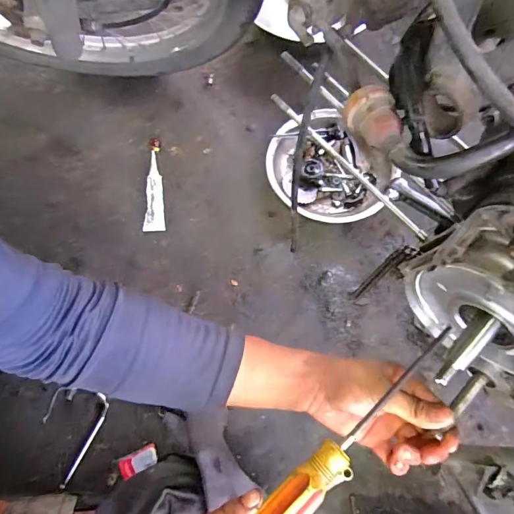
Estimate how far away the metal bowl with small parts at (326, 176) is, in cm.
64.6
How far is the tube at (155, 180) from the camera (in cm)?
66.5
